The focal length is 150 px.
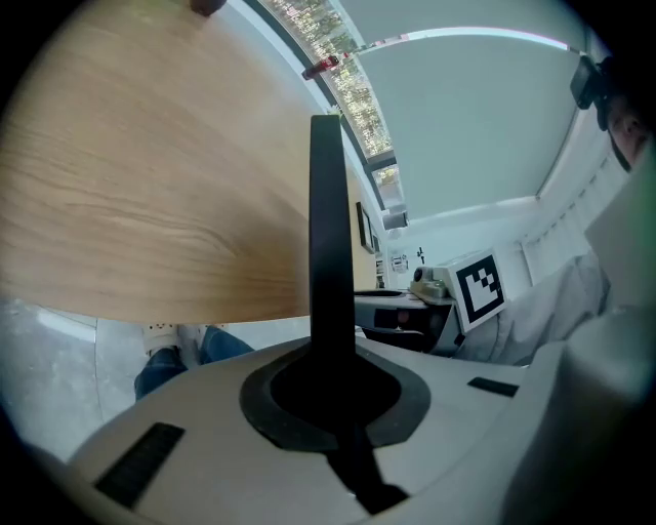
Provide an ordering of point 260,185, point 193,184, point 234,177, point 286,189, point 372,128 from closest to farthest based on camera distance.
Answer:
point 193,184
point 234,177
point 260,185
point 286,189
point 372,128

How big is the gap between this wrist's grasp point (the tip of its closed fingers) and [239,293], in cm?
8.6

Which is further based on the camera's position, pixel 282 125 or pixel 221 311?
pixel 282 125

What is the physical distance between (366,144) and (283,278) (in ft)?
5.041

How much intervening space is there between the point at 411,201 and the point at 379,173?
51.6 cm

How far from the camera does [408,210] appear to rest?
1.788 metres

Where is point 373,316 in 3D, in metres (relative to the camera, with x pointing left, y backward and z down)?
(-0.046, -0.146, 0.057)

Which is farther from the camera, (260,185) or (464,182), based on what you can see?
(464,182)

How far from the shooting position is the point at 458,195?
1.432 metres

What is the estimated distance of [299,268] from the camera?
0.200m

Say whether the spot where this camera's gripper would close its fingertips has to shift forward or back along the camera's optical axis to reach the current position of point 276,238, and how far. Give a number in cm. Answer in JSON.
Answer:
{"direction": "forward", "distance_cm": 5.8}

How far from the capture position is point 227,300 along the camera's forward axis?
0.352 feet

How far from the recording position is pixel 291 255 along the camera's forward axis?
188mm

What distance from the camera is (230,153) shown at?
120mm

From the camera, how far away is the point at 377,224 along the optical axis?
1717 mm

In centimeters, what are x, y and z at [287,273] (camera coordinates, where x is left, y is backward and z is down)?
(4.7, -17.8, 1.6)

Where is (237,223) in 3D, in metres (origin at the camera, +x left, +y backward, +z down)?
(0.080, -0.125, -0.033)

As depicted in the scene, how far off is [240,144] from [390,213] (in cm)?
200.7

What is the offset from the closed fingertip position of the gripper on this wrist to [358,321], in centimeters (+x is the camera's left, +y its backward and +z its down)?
(-2.4, -4.3, 1.1)

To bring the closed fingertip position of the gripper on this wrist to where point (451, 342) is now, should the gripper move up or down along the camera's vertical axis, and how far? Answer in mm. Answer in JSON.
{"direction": "down", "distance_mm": 25}

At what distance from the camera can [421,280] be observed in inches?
6.85

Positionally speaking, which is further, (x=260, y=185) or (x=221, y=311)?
(x=260, y=185)

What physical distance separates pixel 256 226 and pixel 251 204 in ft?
0.074

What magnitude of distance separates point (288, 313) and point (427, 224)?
7.631 ft

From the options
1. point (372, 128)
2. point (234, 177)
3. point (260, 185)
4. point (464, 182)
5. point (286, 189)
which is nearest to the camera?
point (234, 177)

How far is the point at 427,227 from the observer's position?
190.1 cm

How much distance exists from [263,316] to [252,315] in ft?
0.045
